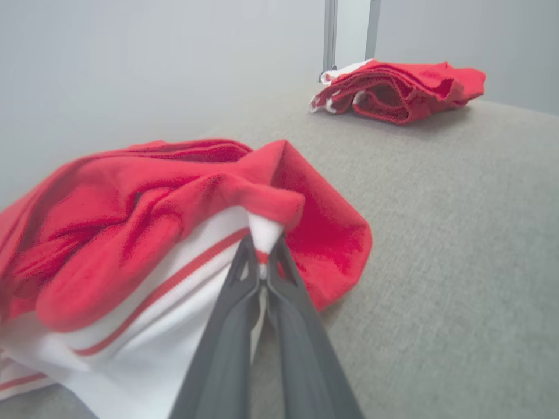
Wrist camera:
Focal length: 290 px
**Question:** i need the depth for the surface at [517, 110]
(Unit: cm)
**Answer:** Around 35.3 centimeters.

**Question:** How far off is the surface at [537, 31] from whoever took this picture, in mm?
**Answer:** Around 629 millimeters.

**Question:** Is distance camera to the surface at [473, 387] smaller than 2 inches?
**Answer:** No.

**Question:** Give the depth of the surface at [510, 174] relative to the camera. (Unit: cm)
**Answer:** Around 24.5 centimeters.

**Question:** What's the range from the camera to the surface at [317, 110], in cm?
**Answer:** Around 37.8 centimeters.

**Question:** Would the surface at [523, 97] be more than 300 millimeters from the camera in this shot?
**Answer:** Yes.

